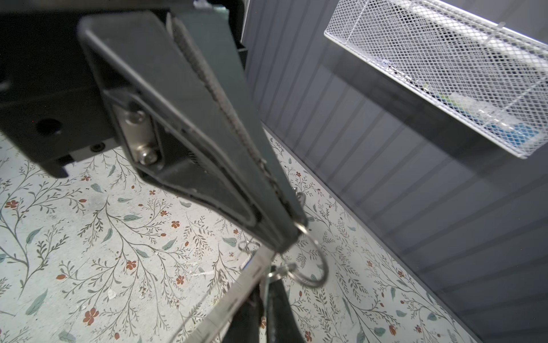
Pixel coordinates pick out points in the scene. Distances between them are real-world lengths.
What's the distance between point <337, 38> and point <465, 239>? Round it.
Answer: ~20 inches
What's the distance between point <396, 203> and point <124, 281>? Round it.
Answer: ~25 inches
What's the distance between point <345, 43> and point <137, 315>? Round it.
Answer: ~23 inches
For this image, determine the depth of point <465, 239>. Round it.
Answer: ~18 inches
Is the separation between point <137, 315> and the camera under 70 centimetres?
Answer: Yes
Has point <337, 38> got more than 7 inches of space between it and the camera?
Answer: Yes
